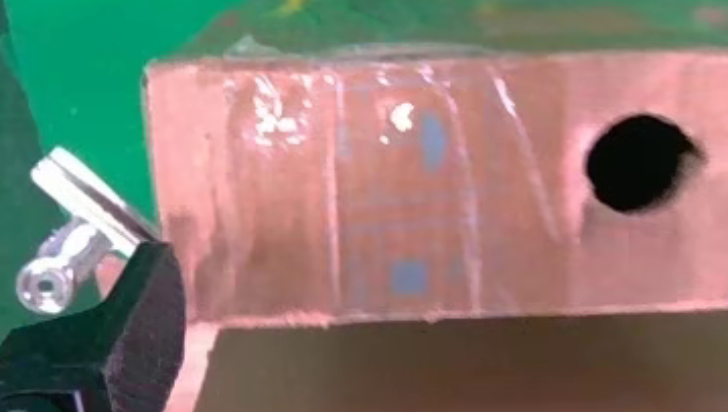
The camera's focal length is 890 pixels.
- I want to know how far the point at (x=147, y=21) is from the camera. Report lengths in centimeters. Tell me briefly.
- Roughly 38.5cm from the viewpoint.
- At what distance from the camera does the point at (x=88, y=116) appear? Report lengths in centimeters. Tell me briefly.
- I'd estimate 39.9cm.
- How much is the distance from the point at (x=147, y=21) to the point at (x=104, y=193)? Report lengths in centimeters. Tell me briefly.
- roughly 8.0cm
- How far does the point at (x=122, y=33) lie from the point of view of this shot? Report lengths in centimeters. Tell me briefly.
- Looks like 38.7cm.
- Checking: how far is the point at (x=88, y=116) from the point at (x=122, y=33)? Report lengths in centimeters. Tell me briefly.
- roughly 4.1cm
